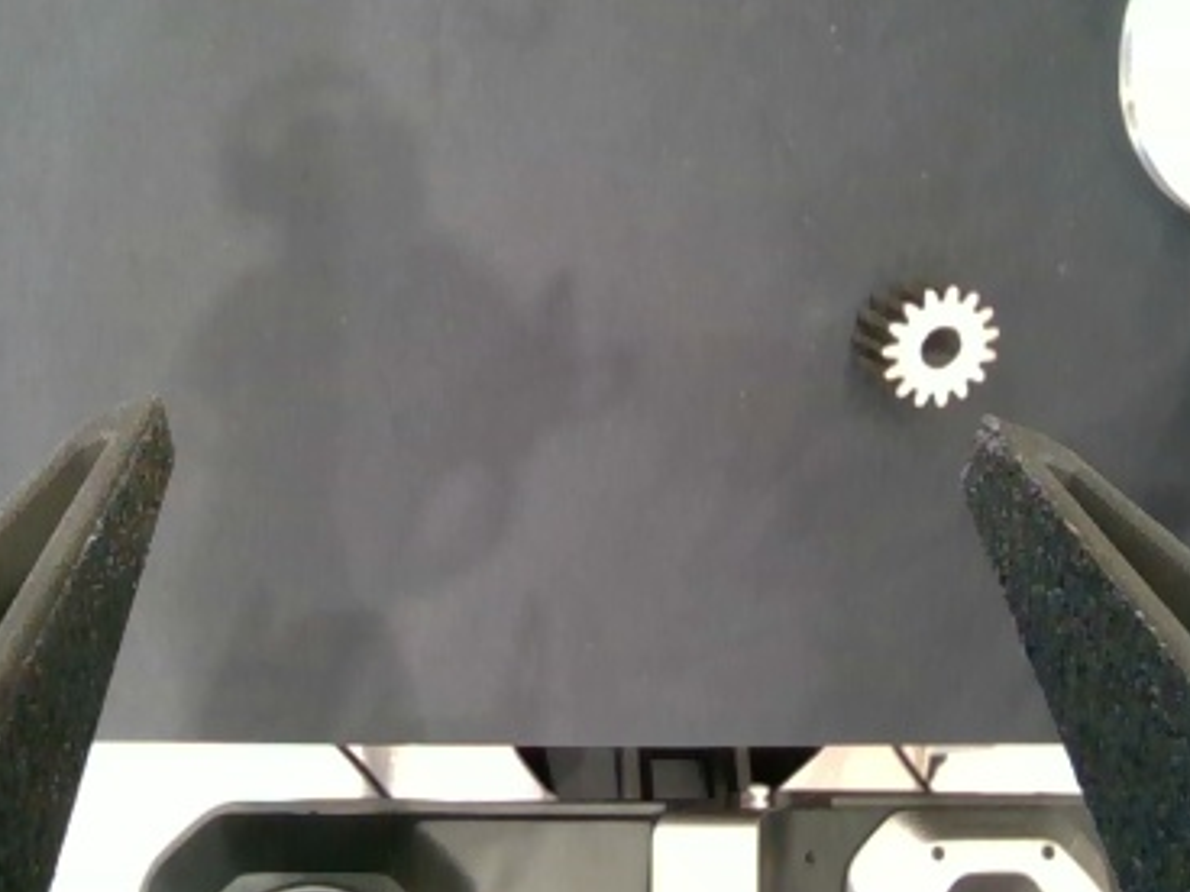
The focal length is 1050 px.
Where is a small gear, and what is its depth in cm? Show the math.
Position in the image: (923, 328)
Edge pixels: (858, 351), (994, 343)
Size in pixels = √((994 - 858)² + (351 - 343)²) = 136 px
Real size ≈ 4.5 cm
Distance from the camera = focal length × real size / size in pixels = 1050 × 4.5 / 136 = 34.7 cm
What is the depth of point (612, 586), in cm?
40.2
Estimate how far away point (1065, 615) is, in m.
0.10
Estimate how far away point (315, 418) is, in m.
0.37
